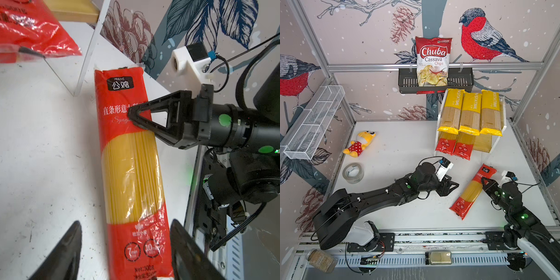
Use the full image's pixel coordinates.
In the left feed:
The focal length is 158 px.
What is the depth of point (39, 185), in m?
0.227
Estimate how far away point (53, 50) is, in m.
0.124
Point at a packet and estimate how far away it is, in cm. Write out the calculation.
Position in the image: (132, 169)
Edge pixels: (102, 176), (160, 172)
Span in pixels = sqrt((160 - 102)^2 + (176 - 172)^2) = 58 px
Real span ≈ 8.1 cm
Depth = focal length * real span / span in pixels = 158 * 8.1 / 58 = 22.1 cm
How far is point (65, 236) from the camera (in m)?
0.080
